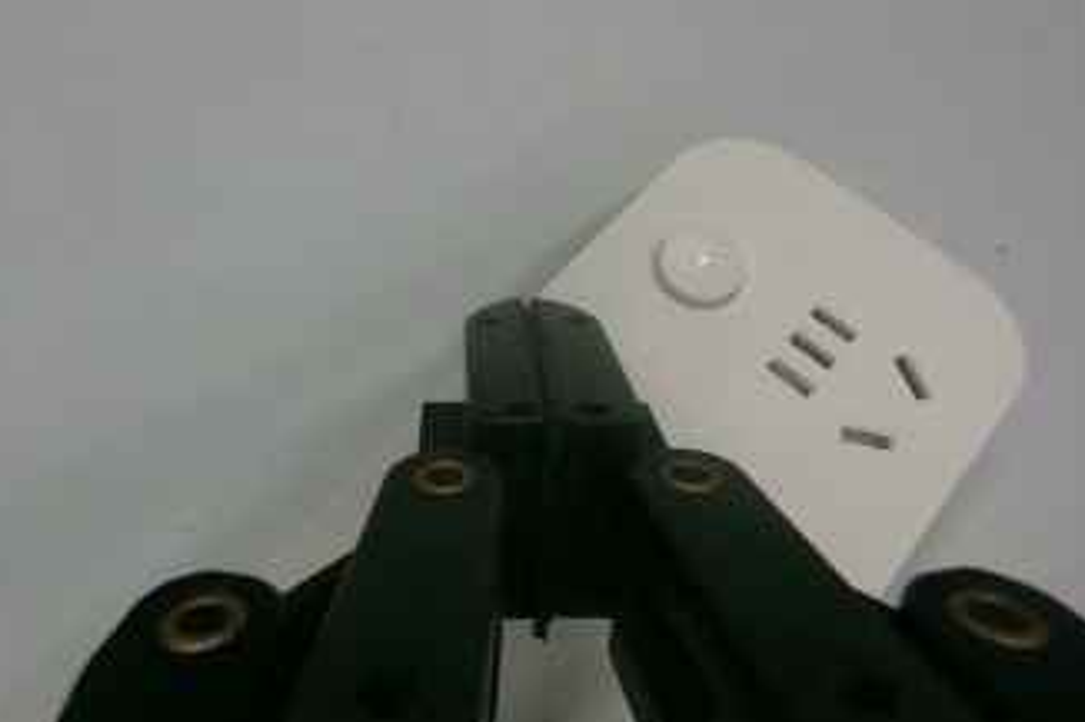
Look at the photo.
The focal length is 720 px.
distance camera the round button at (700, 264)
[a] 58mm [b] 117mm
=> b
